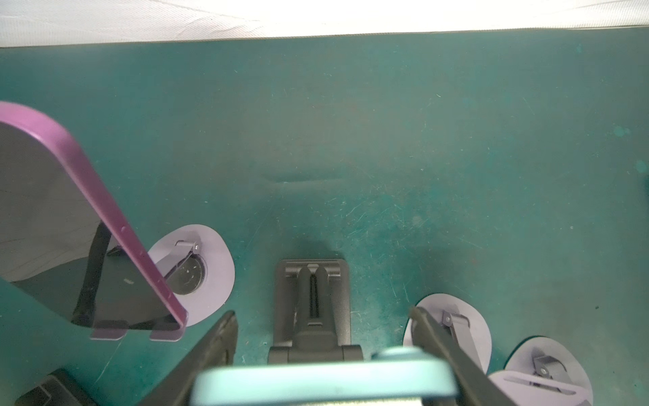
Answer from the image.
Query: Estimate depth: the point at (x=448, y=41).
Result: 28.2 cm.
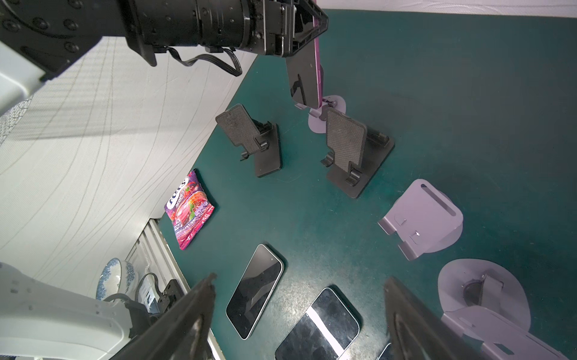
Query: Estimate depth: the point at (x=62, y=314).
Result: 24.1 cm.
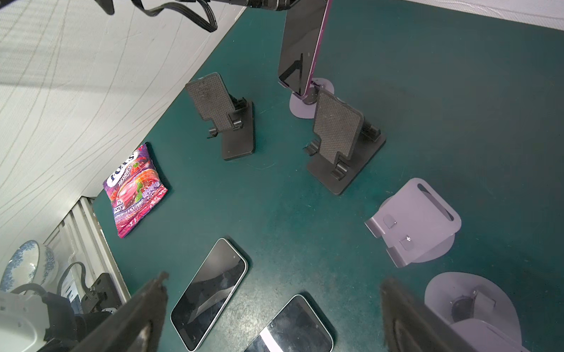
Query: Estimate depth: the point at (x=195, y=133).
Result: 51.9 cm.
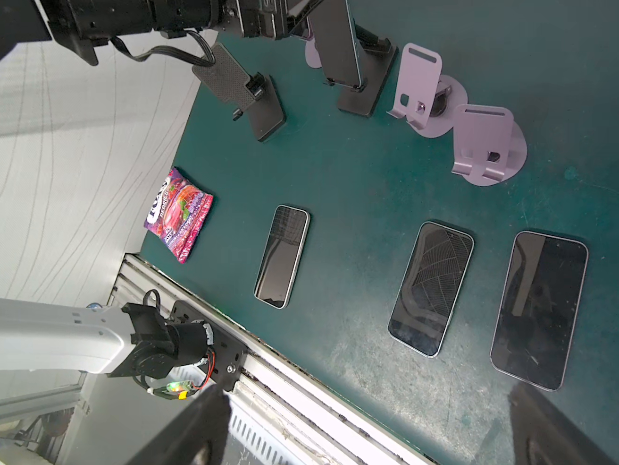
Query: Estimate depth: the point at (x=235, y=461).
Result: 51.9 cm.
